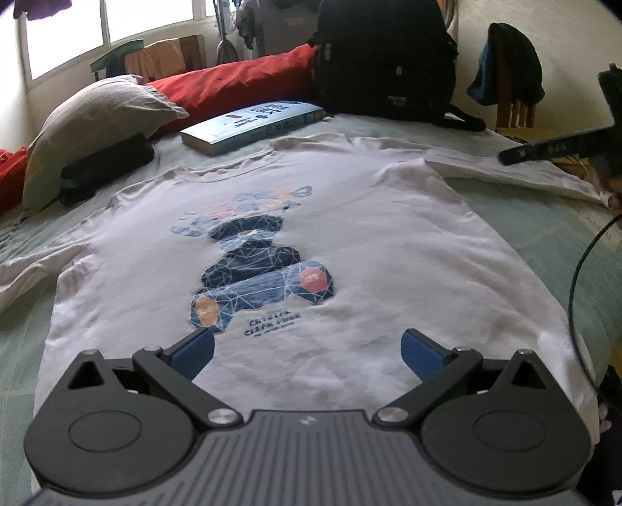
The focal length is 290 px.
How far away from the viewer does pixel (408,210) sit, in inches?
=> Pixel (408,210) sits about 10.4 in away.
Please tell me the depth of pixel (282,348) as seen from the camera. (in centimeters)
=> Maybe 16.7 cm.
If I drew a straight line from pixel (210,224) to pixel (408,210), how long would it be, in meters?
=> Straight line: 0.191 m.
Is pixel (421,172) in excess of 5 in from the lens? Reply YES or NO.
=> YES.
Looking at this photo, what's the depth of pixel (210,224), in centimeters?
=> It's 26.8 cm away.
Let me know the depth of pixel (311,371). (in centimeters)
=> Roughly 15.4 cm.
